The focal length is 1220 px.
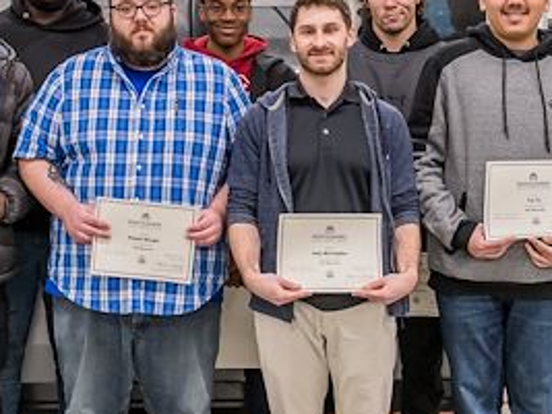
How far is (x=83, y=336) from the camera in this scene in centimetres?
320

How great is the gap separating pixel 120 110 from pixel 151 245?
36 centimetres

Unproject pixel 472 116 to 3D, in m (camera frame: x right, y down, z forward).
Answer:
(0.50, -0.23, 3.13)

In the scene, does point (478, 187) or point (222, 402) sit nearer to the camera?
point (478, 187)

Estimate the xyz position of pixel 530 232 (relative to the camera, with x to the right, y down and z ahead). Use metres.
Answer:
(0.62, 0.06, 3.05)

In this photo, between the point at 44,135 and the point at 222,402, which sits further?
the point at 222,402

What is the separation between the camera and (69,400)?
330 cm

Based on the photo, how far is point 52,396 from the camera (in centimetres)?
431

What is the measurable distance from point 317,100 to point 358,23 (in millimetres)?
1060

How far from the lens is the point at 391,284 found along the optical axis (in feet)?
10.0

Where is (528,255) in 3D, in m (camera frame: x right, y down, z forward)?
(0.63, 0.12, 3.11)

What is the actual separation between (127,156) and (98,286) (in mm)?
345

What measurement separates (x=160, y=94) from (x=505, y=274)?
3.23 feet

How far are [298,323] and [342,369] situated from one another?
157 mm

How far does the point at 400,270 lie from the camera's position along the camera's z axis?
3.11 metres

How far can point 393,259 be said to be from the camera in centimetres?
315

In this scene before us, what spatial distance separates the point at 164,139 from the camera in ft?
10.2

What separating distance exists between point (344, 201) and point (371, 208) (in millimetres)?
71

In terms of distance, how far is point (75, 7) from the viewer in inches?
146

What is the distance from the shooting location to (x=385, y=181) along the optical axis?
3092 millimetres
